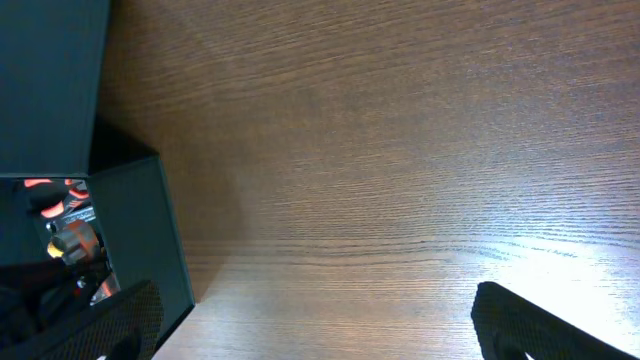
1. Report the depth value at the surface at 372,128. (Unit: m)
0.263 m
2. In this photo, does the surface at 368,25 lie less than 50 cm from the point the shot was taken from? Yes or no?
yes
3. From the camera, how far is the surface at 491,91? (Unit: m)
0.236 m
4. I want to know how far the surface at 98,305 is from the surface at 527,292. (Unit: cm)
31.4 cm
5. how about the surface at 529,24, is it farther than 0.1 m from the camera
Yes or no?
yes
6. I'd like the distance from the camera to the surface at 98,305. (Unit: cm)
7.4 cm
